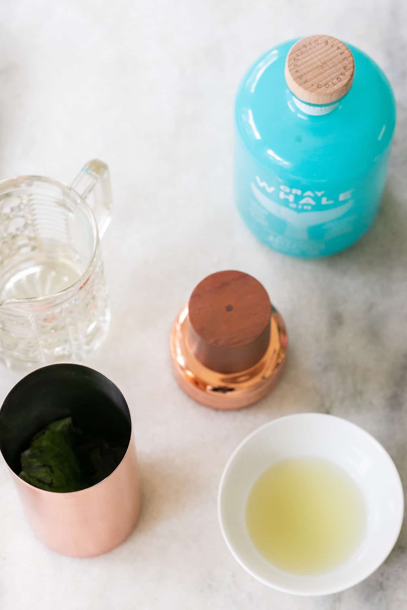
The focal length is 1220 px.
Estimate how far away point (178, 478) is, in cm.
83.1
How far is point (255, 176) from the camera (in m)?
0.834
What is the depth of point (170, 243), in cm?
90.5
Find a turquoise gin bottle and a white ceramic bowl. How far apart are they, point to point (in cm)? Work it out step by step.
Turquoise gin bottle: pixel (312, 145), depth ≈ 80.0 cm
White ceramic bowl: pixel (328, 448), depth ≈ 81.2 cm
Gap across the image ≈ 20.0 cm
Depth gap = 81.2 − 80.0 = 1.2 cm
Total distance = √(gap across the image² + depth gap²) = √(20.0² + 1.2²) = 20.0 cm
